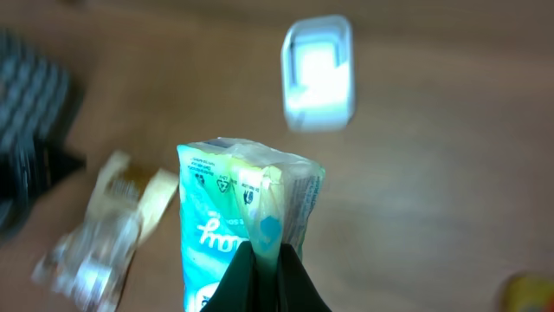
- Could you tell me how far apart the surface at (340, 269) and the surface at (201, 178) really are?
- About 0.329 metres apart.
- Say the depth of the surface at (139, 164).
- Estimated at 0.499 metres.
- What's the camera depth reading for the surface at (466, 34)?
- Maybe 0.410 metres.
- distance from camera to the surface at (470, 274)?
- Approximately 0.334 metres.
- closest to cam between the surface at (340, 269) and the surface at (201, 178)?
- The surface at (201, 178), I think.
